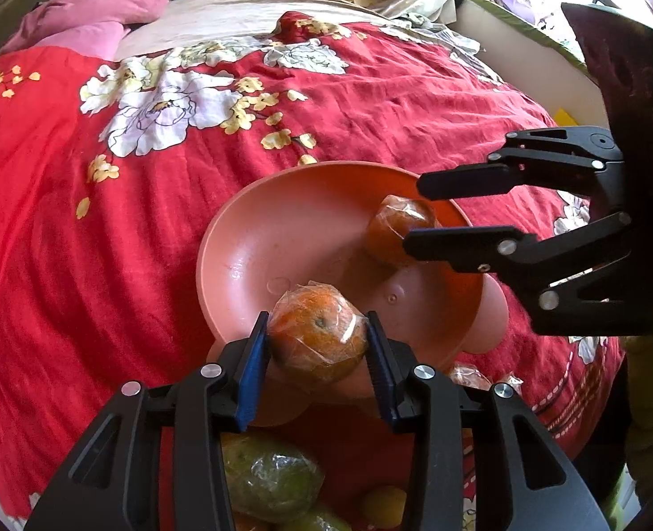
Q1. Quick one: pixel 145,160 nearer the lens than pixel 465,295? Yes or no?
A1. no

Q2. distance from camera to pixel 168,157?
A2. roughly 16.8 cm

Q3. Camera distance of pixel 496,209?
A3. roughly 18.5 cm

Q4. Tell me the distance between pixel 290,228 and pixel 453,179.
A4. roughly 9.6 cm

Q5. Is pixel 238,150 farther from the camera than pixel 453,179, or is it the other way around?
A5. pixel 238,150

